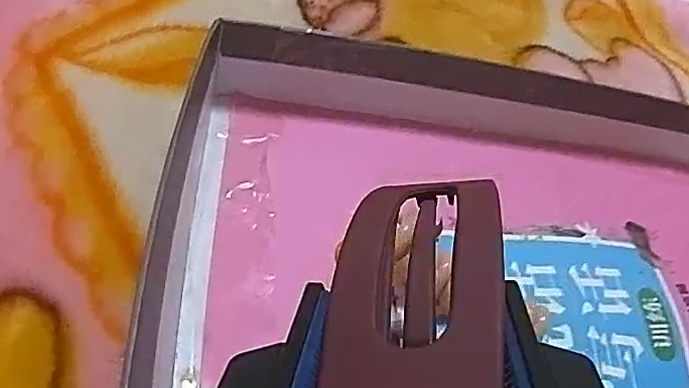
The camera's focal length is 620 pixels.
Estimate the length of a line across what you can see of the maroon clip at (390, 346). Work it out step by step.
True size ≈ 3.0 cm
Opposite edges: (324, 344), (503, 350)
Size in the image = sqrt((503 - 324)^2 + (350 - 344)^2) = 179 px
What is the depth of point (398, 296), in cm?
12.4
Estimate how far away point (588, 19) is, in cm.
41.1
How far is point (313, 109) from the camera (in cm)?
27.4
